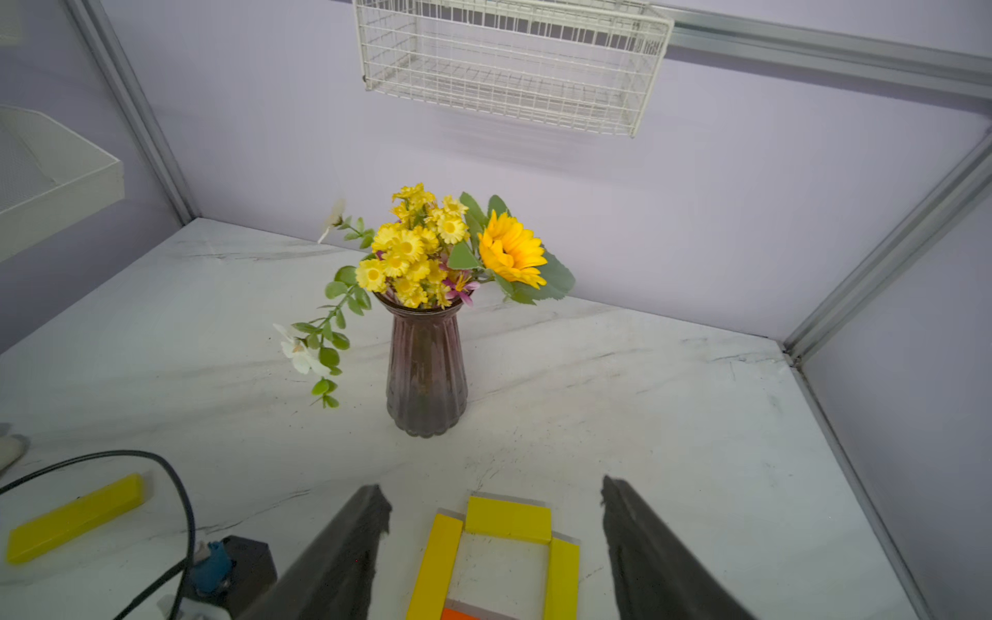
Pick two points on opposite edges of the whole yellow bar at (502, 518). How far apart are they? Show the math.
True span ≈ 9.0 cm
Opposite edges: (467, 513), (550, 526)
Apparent span = √((550 - 467)² + (526 - 513)²) = 84 px
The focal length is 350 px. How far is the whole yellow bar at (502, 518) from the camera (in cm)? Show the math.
Depth = focal length · true span / apparent span = 350 · 9.0 / 84 = 37.5 cm
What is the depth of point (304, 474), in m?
0.394
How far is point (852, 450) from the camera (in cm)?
52.5
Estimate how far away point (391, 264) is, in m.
0.250
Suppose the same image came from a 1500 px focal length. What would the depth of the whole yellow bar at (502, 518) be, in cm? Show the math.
Depth = focal length · true span / apparent span = 1500 · 9.0 / 84 = 160.7 cm
